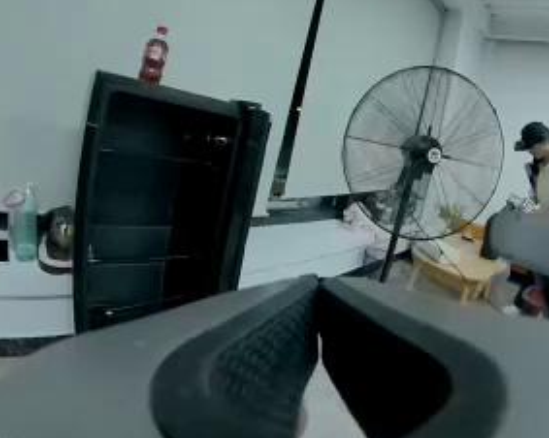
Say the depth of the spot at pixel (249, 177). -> 0.74 m
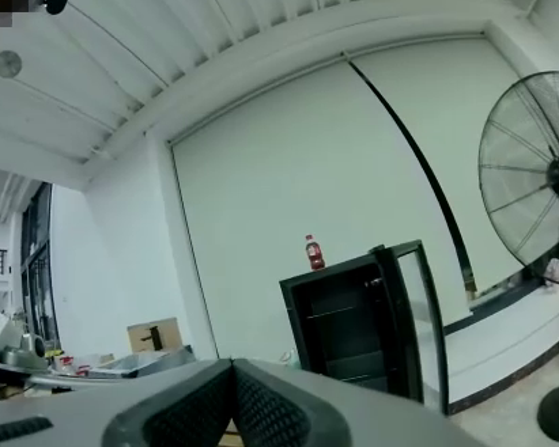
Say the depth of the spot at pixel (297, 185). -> 1.43 m
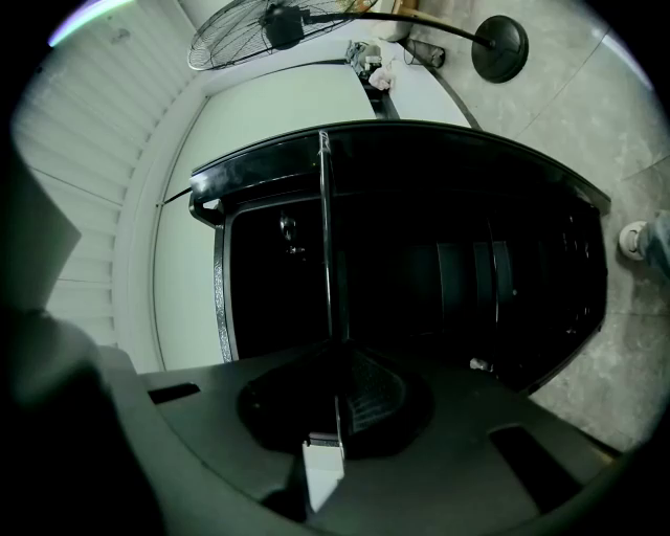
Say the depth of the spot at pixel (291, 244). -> 0.24 m
